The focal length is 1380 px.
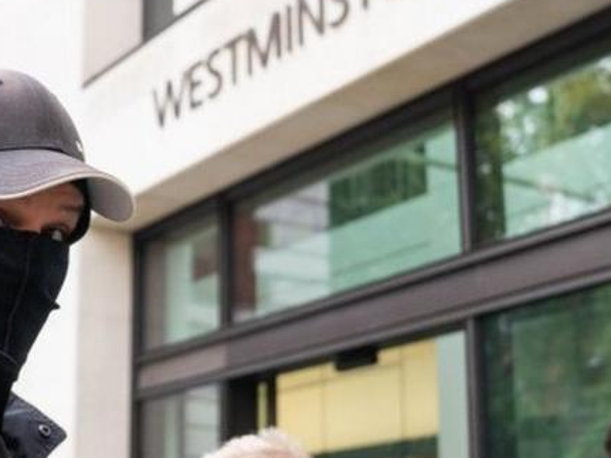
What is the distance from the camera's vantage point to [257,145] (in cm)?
815

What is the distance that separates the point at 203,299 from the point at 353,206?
1.66 metres

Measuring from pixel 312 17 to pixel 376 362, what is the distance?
195 centimetres

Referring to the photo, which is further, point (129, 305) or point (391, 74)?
point (129, 305)

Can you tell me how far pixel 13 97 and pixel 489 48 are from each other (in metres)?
5.50

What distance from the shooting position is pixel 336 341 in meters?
7.84

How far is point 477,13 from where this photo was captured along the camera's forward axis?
6428mm

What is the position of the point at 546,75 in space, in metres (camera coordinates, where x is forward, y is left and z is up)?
(6.94, -1.17, 0.75)

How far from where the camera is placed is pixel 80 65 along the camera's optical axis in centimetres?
973

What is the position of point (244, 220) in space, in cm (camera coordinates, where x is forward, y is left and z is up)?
(899, 40, 6)

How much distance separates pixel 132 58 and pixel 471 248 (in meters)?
3.12

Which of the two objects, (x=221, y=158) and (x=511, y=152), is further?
(x=221, y=158)

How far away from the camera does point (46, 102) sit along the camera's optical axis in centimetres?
164

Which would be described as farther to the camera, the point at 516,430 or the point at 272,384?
the point at 272,384

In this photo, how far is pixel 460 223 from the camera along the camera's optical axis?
23.8ft

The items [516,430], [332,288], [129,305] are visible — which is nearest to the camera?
[516,430]

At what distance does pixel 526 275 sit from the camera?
6725mm

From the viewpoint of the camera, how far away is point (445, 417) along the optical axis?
725cm

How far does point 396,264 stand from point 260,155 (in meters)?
1.21

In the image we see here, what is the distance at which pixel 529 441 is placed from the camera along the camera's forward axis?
6.68 metres

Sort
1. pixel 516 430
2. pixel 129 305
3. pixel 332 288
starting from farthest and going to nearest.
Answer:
1. pixel 129 305
2. pixel 332 288
3. pixel 516 430

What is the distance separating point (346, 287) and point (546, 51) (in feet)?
6.16

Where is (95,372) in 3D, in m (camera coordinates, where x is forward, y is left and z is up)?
(9.40, 1.44, -0.99)
